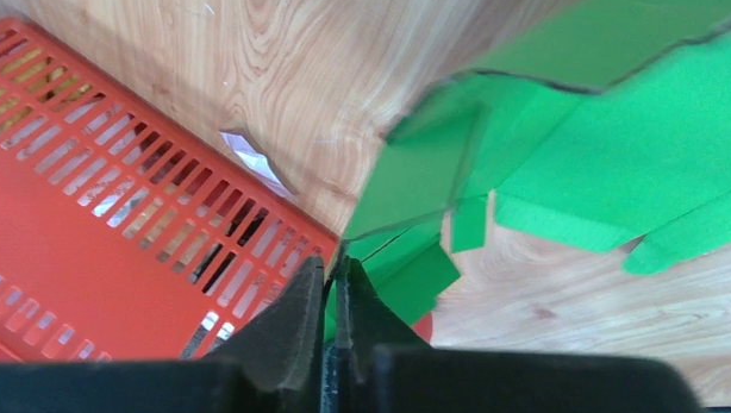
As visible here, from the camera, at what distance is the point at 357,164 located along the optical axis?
350 millimetres

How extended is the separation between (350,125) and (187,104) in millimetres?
169

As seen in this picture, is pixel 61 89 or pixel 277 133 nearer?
pixel 277 133

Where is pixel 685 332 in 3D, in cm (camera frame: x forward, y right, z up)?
(30.5, 18.3, -7.3)

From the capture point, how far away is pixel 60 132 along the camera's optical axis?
1.321ft

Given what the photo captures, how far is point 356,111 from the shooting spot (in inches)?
12.07

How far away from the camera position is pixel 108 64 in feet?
1.426

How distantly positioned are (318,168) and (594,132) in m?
0.210

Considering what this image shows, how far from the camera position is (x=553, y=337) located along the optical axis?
0.390 metres

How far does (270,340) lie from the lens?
8.5 centimetres

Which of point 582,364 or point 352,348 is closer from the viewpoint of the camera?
point 582,364

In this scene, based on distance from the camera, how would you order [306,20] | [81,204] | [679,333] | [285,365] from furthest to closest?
[81,204] → [679,333] → [306,20] → [285,365]

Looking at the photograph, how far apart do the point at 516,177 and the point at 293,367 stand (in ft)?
0.674

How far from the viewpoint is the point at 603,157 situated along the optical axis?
0.741ft

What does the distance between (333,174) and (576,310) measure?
0.189 meters

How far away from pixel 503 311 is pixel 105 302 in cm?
29.8

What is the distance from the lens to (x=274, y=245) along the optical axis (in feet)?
1.406

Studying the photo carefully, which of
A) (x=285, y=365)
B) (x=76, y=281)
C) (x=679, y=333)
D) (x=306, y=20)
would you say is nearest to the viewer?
(x=285, y=365)

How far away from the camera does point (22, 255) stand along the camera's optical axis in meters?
0.351

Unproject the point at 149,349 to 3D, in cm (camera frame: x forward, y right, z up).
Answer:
(35.6, -15.6, -10.3)

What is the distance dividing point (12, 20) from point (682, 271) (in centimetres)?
54.4

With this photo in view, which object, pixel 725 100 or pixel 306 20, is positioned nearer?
pixel 725 100

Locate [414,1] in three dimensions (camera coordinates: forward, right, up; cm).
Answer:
(22.6, 2.1, 8.9)
